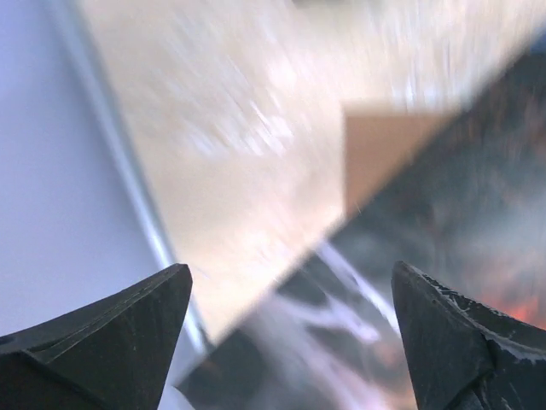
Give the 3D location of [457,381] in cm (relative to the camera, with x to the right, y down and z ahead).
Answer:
(4.3, 4.2, 8.1)

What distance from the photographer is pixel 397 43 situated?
22.3cm

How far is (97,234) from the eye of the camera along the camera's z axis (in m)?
0.306

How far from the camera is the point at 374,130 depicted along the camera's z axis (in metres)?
0.236

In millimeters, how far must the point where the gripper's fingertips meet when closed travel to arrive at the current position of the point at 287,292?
132

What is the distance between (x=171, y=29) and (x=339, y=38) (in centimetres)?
11.6

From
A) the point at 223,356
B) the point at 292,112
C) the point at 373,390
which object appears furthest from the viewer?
the point at 223,356

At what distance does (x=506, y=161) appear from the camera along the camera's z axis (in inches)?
8.55

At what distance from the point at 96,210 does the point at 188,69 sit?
137 millimetres

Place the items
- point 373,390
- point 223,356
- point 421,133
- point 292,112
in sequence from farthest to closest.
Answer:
point 223,356 → point 373,390 → point 292,112 → point 421,133

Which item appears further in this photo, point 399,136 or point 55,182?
point 55,182

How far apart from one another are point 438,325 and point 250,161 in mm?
190

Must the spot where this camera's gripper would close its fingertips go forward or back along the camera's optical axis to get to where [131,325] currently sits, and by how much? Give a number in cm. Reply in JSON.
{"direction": "back", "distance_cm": 4.7}

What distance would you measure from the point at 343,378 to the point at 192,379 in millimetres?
128

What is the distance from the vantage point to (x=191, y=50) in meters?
0.259

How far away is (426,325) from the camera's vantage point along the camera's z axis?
0.336ft

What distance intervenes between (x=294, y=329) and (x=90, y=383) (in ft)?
0.695

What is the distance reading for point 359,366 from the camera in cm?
27.0

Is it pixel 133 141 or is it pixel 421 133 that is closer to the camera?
pixel 421 133

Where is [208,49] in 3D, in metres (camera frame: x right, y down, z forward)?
(-0.043, -0.106, 0.256)

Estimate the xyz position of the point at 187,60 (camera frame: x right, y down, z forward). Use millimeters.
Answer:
(-59, -100, 261)

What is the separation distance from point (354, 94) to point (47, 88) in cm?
23.4

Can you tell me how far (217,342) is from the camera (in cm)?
29.9

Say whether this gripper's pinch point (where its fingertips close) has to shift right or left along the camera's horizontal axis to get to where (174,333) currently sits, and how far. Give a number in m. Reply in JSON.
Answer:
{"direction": "left", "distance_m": 0.042}

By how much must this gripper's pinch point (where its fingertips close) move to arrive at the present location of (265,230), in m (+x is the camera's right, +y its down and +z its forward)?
(-0.012, -0.008, 0.122)

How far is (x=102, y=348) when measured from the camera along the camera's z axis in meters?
0.087

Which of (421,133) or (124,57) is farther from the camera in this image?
(124,57)
